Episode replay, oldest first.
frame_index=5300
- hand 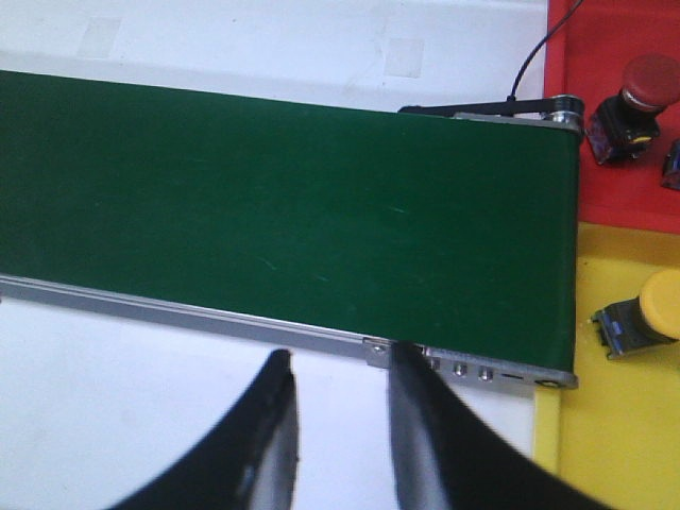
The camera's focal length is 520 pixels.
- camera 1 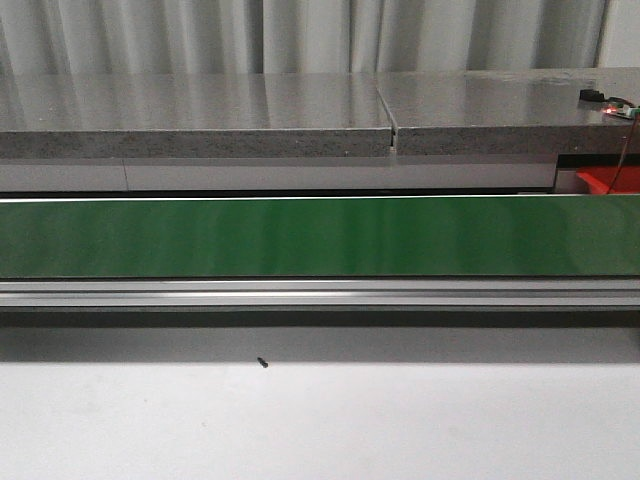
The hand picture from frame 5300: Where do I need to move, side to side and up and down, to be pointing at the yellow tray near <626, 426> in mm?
Translate 172 millimetres right and 147 millimetres down.
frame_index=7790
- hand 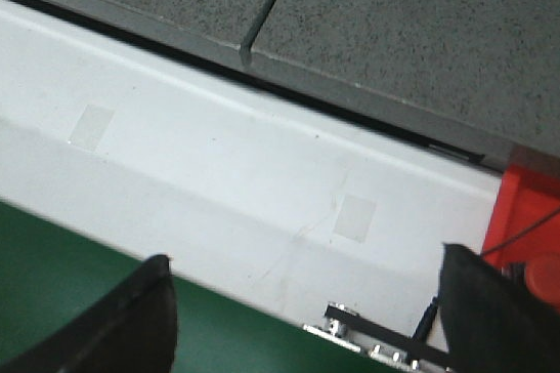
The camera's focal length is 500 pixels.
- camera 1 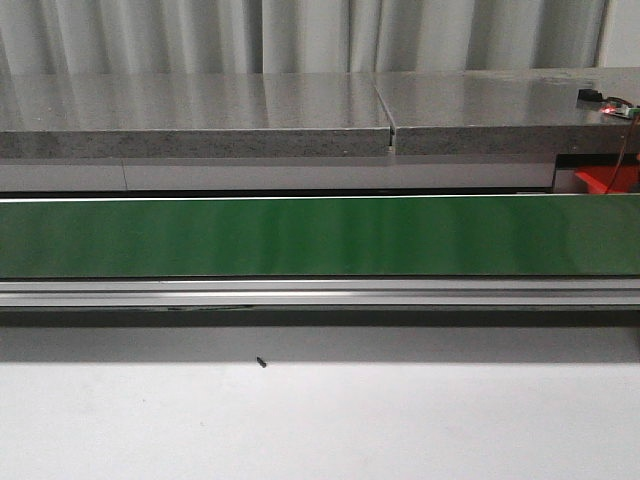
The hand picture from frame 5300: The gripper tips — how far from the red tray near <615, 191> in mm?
339 millimetres from the fingertips.
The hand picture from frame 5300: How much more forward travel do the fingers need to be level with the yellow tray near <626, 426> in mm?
Estimated 166 millimetres.
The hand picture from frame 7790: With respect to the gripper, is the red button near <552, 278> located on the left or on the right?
Right, as far as I can tell.
